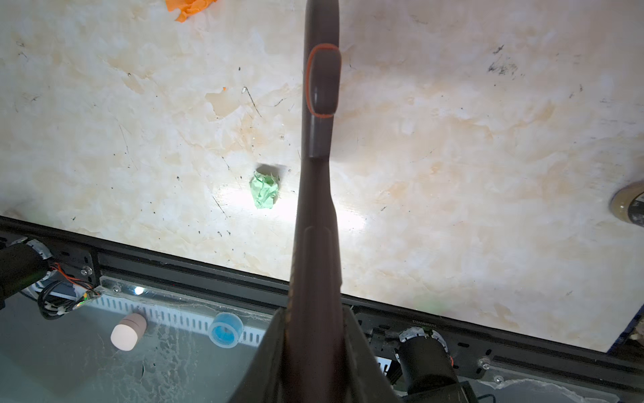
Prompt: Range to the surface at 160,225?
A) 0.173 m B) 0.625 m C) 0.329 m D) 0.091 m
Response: C

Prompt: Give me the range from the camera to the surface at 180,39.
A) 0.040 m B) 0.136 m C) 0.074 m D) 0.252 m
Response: D

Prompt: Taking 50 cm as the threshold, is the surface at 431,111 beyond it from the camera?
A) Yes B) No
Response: B

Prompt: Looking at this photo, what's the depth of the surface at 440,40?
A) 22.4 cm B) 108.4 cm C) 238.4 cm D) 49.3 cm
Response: A

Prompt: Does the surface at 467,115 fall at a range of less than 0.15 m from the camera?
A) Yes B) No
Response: B

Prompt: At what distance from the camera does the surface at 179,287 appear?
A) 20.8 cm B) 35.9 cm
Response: B

